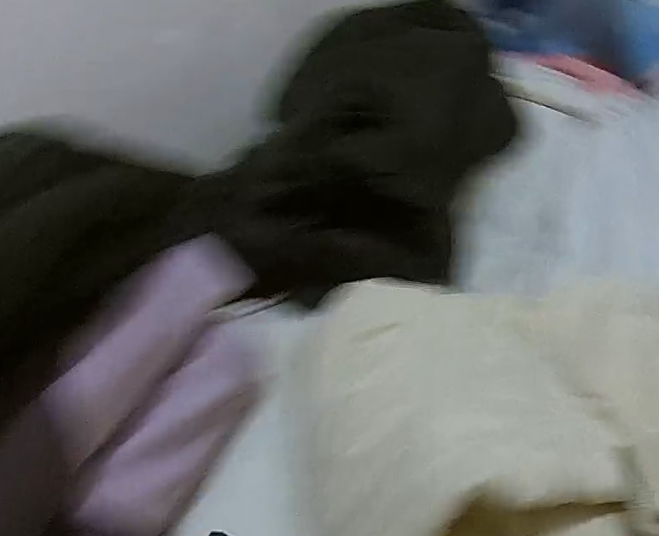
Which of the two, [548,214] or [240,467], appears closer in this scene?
[240,467]

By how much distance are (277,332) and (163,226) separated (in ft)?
0.375

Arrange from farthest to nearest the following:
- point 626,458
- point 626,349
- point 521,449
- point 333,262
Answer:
point 333,262 > point 626,349 > point 626,458 > point 521,449

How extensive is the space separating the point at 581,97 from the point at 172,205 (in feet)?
2.183

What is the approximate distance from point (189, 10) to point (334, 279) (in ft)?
2.443

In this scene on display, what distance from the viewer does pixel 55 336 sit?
0.180m

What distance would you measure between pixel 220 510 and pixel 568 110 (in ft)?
2.250

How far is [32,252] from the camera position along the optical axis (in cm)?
17.0

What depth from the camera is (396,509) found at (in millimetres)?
161

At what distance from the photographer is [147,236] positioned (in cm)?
23.5

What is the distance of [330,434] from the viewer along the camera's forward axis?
20.7 centimetres

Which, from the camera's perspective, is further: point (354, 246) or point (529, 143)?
point (529, 143)

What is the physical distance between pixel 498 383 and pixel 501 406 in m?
0.020

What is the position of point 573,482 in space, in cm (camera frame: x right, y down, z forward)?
(8.7, 7.6, 16.3)

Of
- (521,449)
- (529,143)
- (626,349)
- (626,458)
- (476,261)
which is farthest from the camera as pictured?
(529,143)

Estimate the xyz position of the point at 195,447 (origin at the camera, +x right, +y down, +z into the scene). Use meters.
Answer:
(-0.065, 0.079, 0.230)

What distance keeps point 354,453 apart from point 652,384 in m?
0.149

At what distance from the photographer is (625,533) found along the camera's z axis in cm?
17.3

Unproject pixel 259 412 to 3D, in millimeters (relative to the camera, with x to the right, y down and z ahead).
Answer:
(-39, 76, 275)

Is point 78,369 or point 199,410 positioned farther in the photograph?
point 199,410

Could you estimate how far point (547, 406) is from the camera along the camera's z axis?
18.5 cm

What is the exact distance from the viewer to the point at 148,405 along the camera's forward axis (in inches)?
8.56

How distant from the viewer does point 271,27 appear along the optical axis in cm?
102.7
